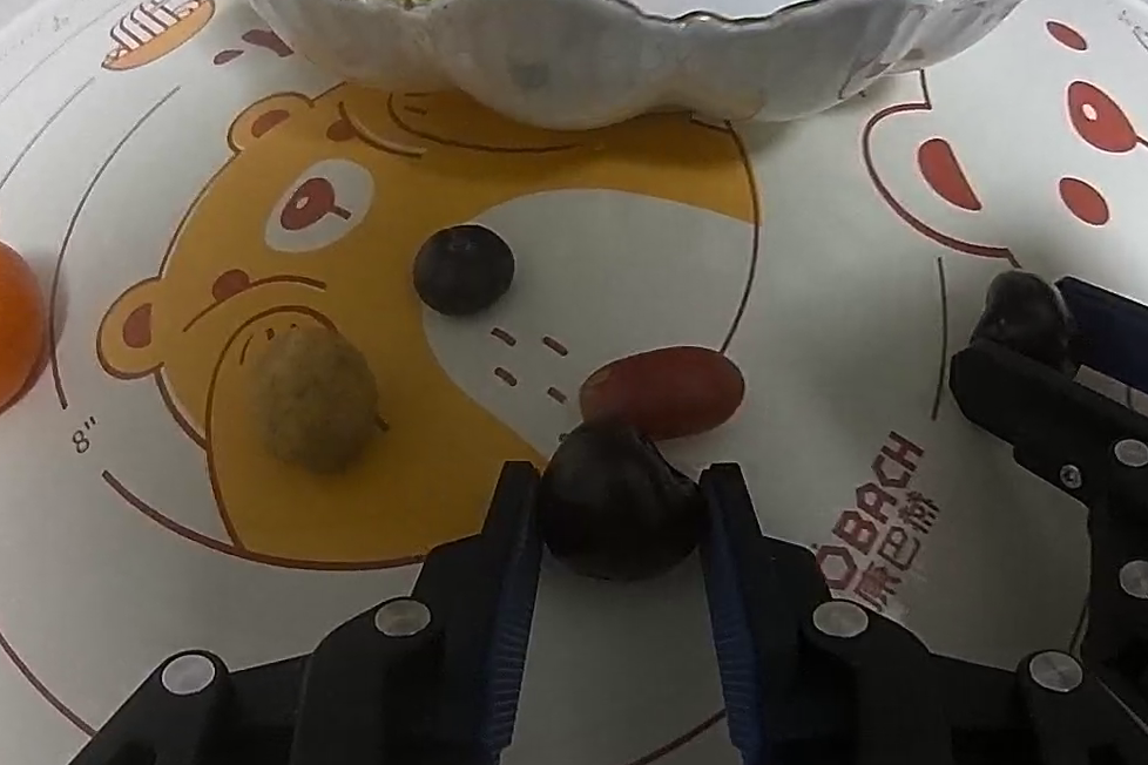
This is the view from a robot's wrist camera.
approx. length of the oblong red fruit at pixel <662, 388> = 3 centimetres.
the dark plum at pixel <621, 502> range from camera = 11 centimetres.
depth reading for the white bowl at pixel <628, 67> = 13 centimetres.
